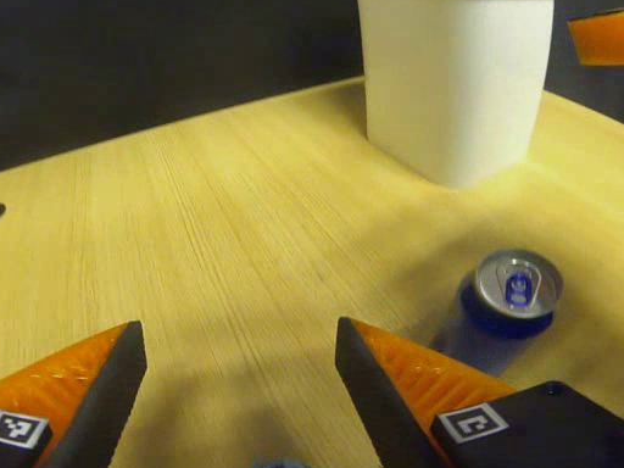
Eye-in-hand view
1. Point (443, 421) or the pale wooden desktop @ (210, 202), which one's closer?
point (443, 421)
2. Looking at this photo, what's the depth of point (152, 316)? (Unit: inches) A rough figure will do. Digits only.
11
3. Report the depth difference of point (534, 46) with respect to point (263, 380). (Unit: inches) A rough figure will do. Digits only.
3
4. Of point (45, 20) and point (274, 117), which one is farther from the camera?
point (274, 117)
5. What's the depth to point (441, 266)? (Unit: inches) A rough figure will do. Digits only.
13
